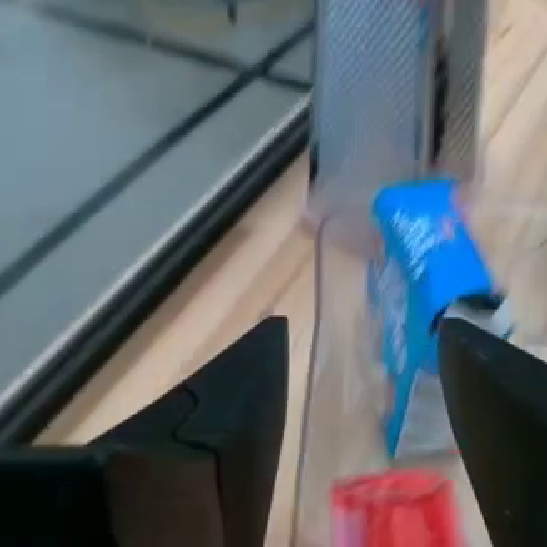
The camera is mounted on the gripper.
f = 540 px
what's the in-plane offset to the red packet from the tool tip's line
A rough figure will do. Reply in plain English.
The lateral and vertical move bringing the gripper in line with the red packet is 0in right and 3in down.
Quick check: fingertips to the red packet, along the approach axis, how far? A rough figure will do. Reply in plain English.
The fingertips would draw level with the red packet after a forward move of 1in.
